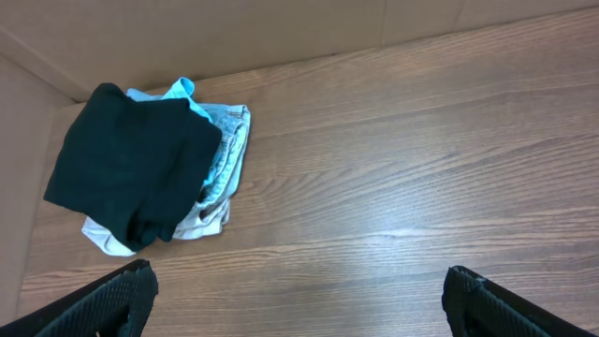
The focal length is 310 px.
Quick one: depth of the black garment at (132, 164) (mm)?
419 mm
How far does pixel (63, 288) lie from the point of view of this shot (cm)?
56.7 cm
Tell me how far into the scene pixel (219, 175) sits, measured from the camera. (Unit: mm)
520 mm
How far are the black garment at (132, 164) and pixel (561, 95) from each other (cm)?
72.6 cm
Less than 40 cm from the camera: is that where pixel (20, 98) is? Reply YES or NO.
NO
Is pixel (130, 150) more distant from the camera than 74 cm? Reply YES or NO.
NO
